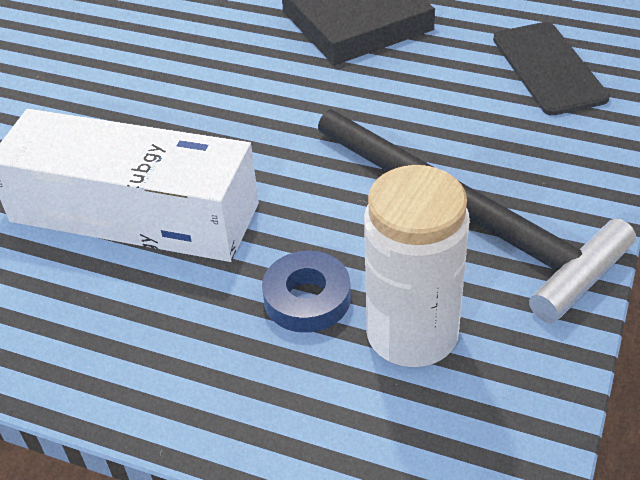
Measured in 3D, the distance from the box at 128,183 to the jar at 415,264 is 0.27m.
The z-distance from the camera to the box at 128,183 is 0.76m.
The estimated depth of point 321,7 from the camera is 1.01m.
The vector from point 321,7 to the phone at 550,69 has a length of 0.25m.
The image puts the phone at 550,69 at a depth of 0.95m.
